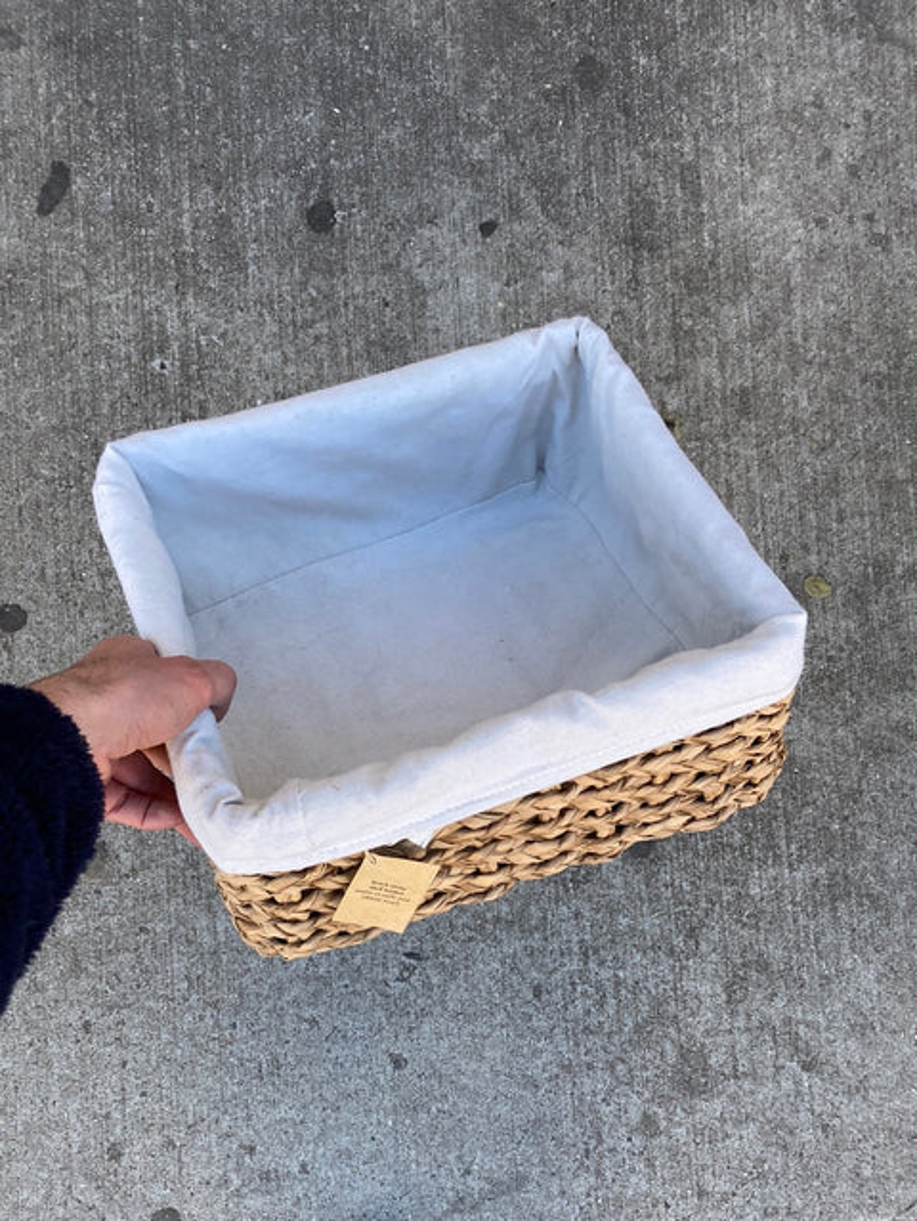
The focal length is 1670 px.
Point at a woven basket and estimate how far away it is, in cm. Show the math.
Pixel: (532, 835)
Edge pixels: (239, 933), (784, 749)
Apparent size = sqrt((784 - 239)**2 + (933 - 749)**2) = 575 px
Actual size ~ 31.2 cm
Depth = focal length * actual size / apparent size = 1670 * 31.2 / 575 = 90.6 cm
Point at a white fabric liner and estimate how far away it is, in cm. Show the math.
Pixel: (434, 595)
Edge pixels: (142, 635), (755, 555)
Apparent size = sqrt((755 - 142)**2 + (635 - 555)**2) = 618 px
Actual size ~ 36.9 cm
Depth = focal length * actual size / apparent size = 1670 * 36.9 / 618 = 99.7 cm
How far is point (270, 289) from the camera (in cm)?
124.4
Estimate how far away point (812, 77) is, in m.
1.269
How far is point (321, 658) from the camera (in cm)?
101.7
